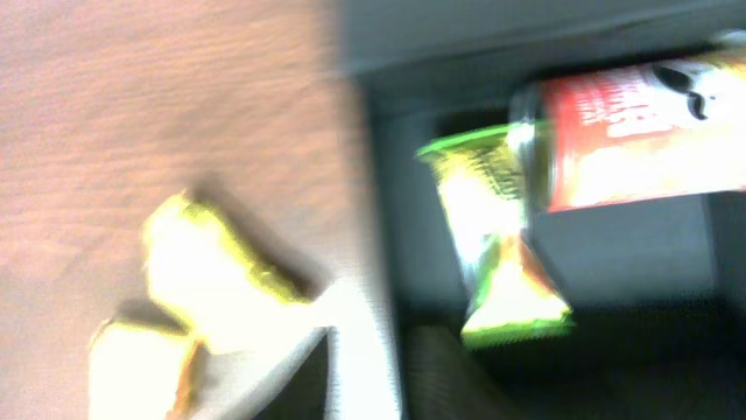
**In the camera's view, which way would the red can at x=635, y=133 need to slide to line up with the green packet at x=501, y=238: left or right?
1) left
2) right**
1

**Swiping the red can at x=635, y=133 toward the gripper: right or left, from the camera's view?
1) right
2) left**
2

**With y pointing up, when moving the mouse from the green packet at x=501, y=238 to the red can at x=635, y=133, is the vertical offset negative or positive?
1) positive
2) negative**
1

